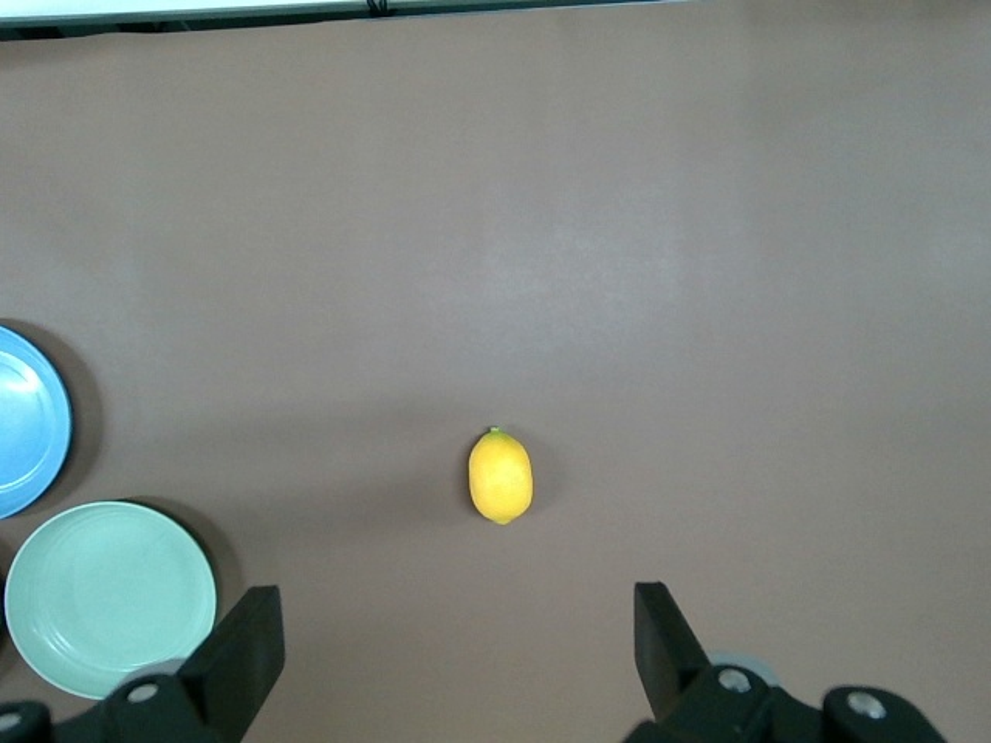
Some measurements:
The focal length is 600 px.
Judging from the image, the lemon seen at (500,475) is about 3 inches long.
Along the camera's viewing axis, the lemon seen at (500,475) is 22 inches out.
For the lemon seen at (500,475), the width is 2 inches.
